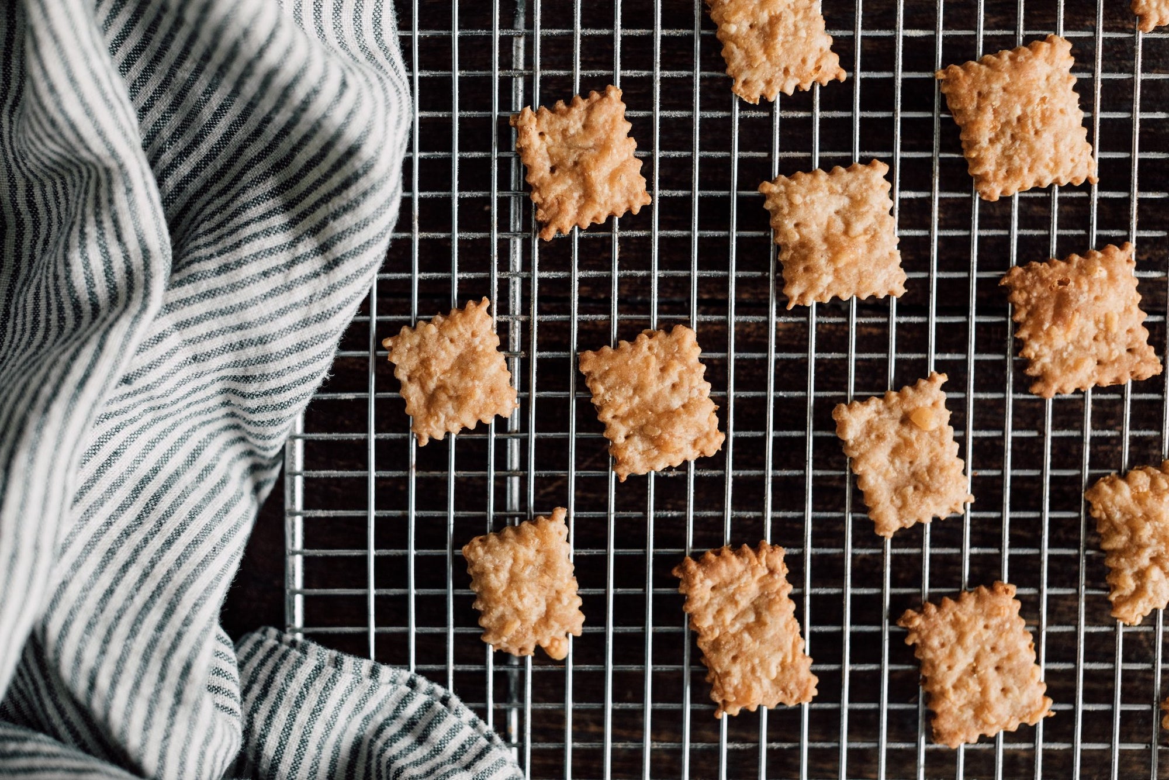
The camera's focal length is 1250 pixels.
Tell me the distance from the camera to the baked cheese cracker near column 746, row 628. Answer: 12.0in
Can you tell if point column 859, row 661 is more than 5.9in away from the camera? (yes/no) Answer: yes
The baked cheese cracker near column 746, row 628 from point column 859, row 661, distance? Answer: 1.4in
